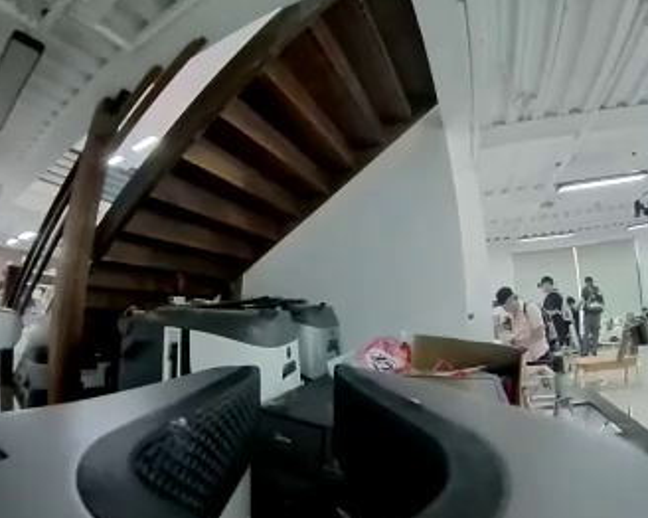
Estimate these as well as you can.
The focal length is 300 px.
closest to cam between the spot at column 164, row 111 and the spot at column 194, row 238? -> the spot at column 164, row 111
For this image, is the spot at column 309, row 285 less than 5 meters away from the camera? -> yes
How far off is the spot at column 488, row 174 from whoever took this picture (meters)? -> around 3.54 meters
Estimate the camera's range to the spot at column 348, row 151. Use meters. -> around 2.21 meters
Camera-to-spot at column 36, row 358 range (meters)? -> around 1.47 meters
